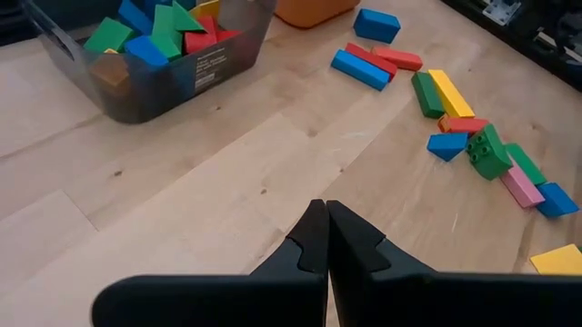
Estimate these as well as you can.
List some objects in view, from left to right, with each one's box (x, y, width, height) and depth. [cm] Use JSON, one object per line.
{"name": "green block", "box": [84, 17, 51, 36], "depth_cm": 27.8}
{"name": "blue block", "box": [118, 0, 35, 35], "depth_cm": 30.6}
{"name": "blue block", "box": [125, 35, 44, 31], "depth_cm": 23.7}
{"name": "green block", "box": [149, 34, 33, 27], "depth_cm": 28.4}
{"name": "green block", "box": [173, 1, 33, 31], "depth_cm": 30.5}
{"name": "blue block", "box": [331, 50, 59, 41], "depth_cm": 37.8}
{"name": "red block", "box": [345, 43, 52, 38], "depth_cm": 40.5}
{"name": "blue block", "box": [354, 8, 47, 36], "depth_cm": 43.7}
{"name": "red block", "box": [372, 46, 51, 25], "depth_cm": 42.1}
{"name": "green block", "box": [412, 72, 33, 47], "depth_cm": 37.4}
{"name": "blue block", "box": [426, 133, 42, 29], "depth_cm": 33.9}
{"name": "yellow block", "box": [428, 70, 47, 48], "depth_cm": 38.6}
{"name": "green block", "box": [467, 124, 46, 56], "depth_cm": 33.7}
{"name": "pink block", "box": [500, 158, 45, 50], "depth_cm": 33.8}
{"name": "green block", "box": [505, 144, 42, 41], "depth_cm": 36.3}
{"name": "yellow block", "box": [530, 244, 52, 31], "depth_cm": 30.2}
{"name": "blue block", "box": [537, 183, 42, 36], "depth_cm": 33.0}

